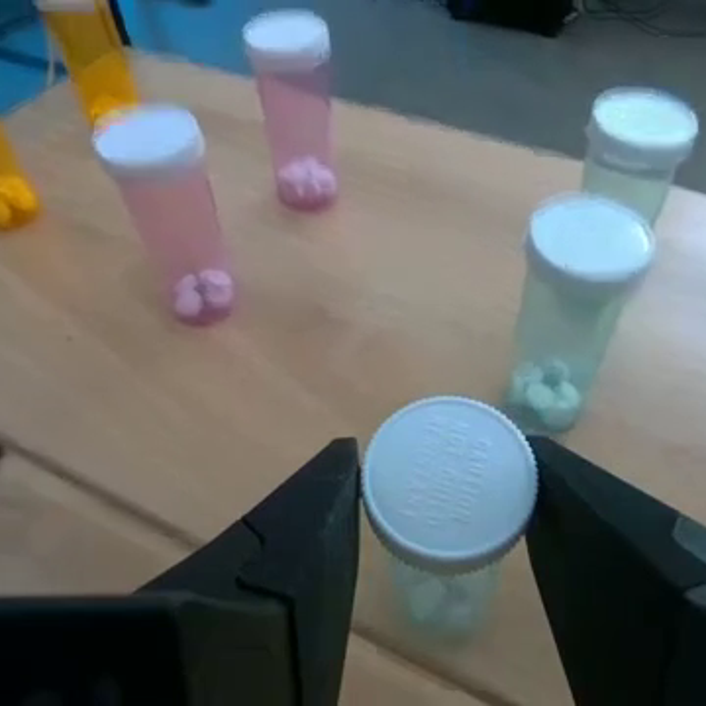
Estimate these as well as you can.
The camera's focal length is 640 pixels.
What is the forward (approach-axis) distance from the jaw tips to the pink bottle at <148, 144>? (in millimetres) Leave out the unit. 70
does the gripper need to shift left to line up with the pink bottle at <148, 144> yes
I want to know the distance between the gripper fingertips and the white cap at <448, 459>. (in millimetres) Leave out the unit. 14
